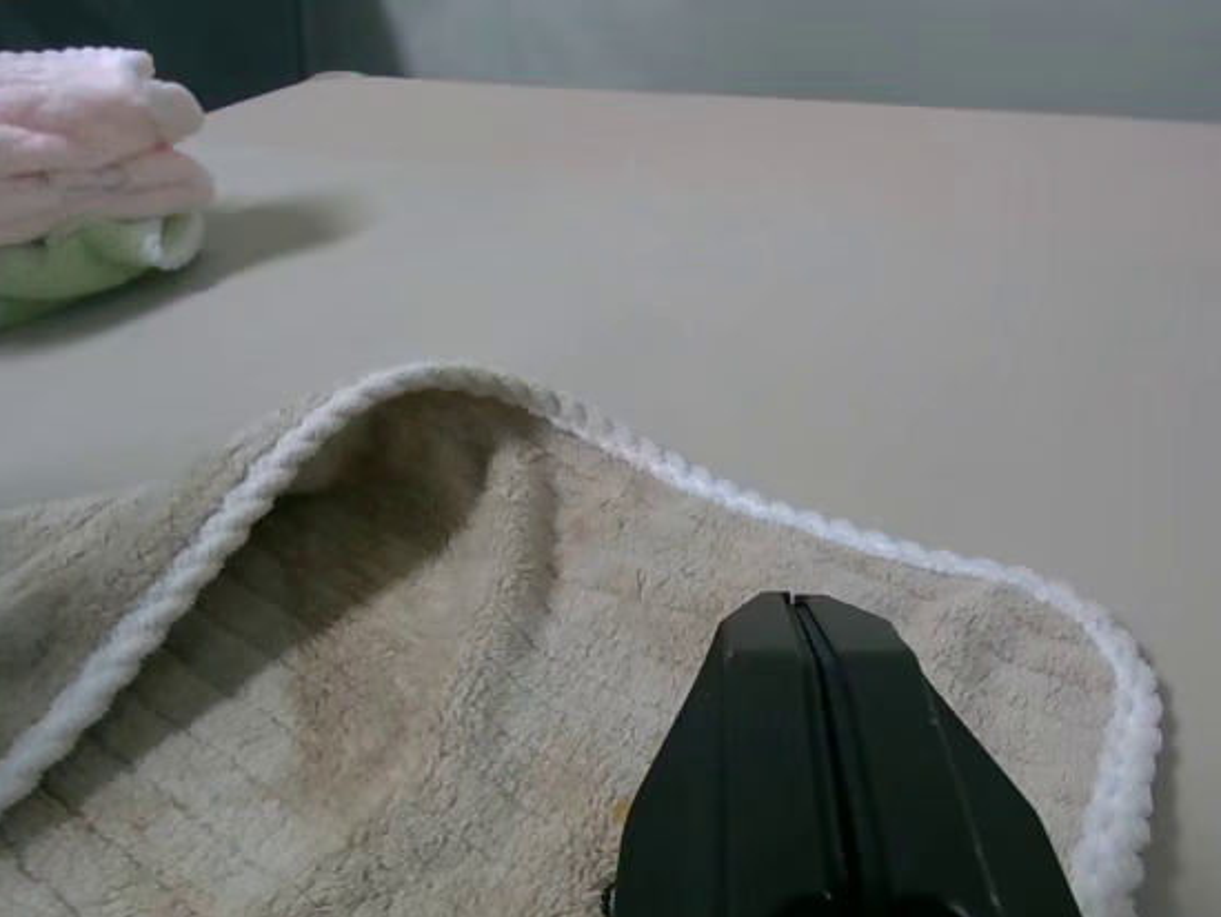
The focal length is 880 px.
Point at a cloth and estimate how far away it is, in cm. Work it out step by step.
Location: (87, 256)
Edges: (84, 222), (104, 290)
Span in the image = √((104 - 84)² + (290 - 222)²) = 71 px
Real span ≈ 2.9 cm
Depth = focal length × real span / span in the image = 880 × 2.9 / 71 = 35.9 cm
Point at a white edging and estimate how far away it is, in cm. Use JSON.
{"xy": [1108, 871], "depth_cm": 15.0}
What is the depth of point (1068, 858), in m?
0.154
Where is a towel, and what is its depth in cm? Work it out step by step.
Location: (81, 109)
Edges: (93, 50), (101, 165)
Span in the image = √((101 - 93)² + (165 - 50)²) = 115 px
Real span ≈ 4.3 cm
Depth = focal length × real span / span in the image = 880 × 4.3 / 115 = 32.9 cm
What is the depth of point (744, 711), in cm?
6.8
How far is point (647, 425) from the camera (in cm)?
27.5
